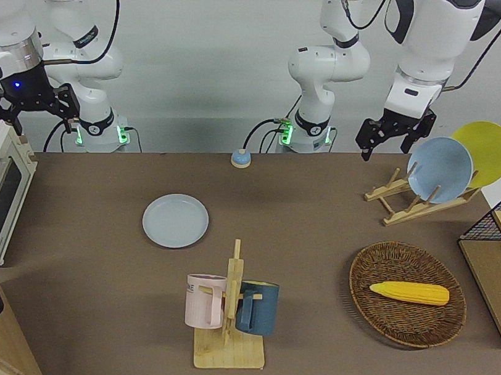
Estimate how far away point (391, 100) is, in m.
0.646
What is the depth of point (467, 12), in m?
0.544
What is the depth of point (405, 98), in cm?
64.0
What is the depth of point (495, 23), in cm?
63.2
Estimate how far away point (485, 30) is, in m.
0.641
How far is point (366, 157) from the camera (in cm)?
81.2
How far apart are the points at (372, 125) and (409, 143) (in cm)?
13.0
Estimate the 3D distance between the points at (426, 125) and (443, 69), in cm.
17.0
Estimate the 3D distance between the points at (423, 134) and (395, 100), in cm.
19.4
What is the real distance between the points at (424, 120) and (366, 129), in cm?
12.2
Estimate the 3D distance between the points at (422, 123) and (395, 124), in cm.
7.9
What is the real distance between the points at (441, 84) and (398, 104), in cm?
8.0
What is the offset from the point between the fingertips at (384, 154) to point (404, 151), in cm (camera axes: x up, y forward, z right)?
0.6, -0.4, 4.3
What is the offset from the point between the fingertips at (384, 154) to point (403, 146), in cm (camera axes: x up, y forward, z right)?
1.7, -0.4, 4.1
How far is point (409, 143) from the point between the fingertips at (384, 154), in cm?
5.3
